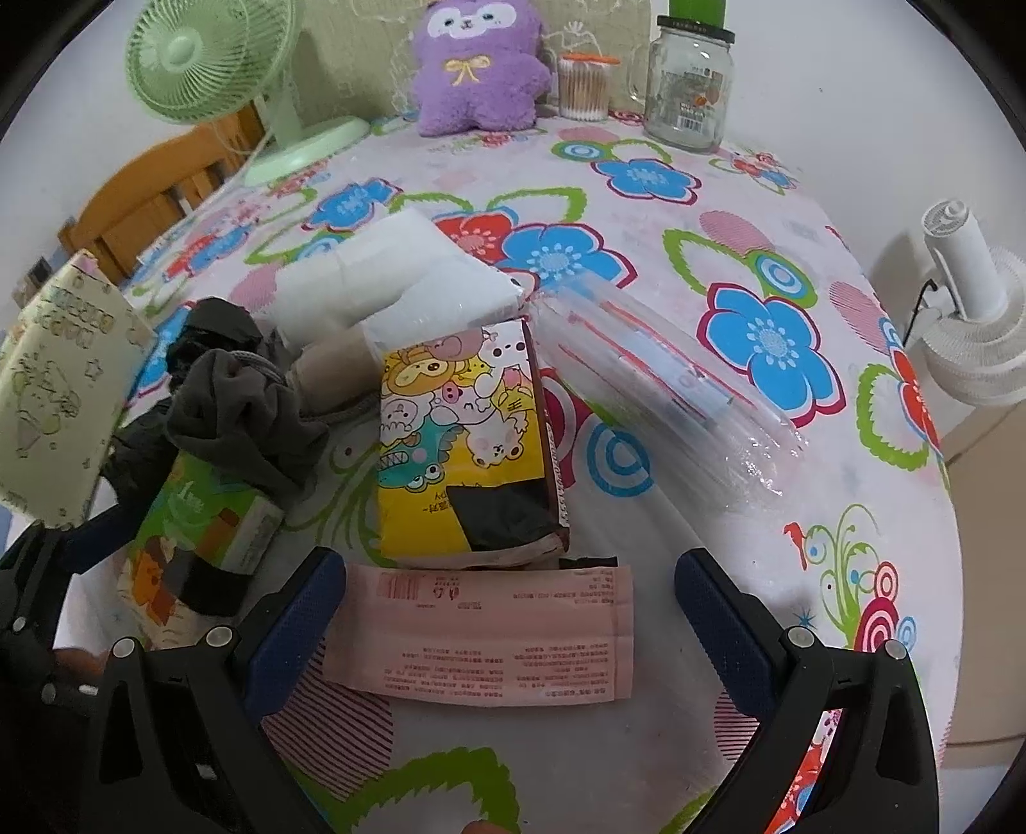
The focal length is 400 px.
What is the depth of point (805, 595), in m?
0.10
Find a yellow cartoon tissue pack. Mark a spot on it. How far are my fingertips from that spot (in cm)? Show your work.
Where the fingertips would meet: pixel (513, 548), depth ≈ 12.9 cm
Yellow cartoon tissue pack: pixel (468, 473), depth ≈ 10.3 cm
Ahead = object depth − fingertip depth = 10.3 − 12.9 = -2.6 cm
Right of the fingertips ≈ -1.2 cm
Down from the fingertips ≈ -2.8 cm
Straight-line distance = √(ahead² + right² + down²) = √((-2.6)² + (-1.2)² + (-2.8)²) = 4.0 cm
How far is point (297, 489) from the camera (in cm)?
12.4
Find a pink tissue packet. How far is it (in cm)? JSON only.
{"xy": [475, 638], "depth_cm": 9.7}
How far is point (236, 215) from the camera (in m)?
0.28
